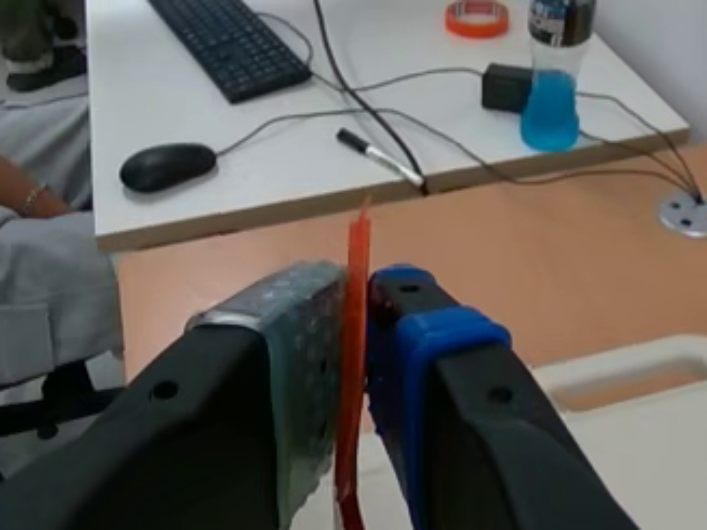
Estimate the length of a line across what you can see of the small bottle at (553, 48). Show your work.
Physical span ≈ 5.8 cm
Endpoints: (532, 46), (585, 53)
Span in the image = √((585 − 532)² + (53 − 46)²) = 53 px
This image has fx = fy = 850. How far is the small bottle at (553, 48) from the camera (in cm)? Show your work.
Depth = focal length × physical span ÷ span in the image = 850 × 5.8 ÷ 53 = 93.0 cm
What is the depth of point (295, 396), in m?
0.11
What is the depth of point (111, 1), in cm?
124.3
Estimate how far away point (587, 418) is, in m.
0.43
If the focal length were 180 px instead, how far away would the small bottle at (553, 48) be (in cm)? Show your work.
Depth = focal length × physical span ÷ span in the image = 180 × 5.8 ÷ 53 = 19.7 cm
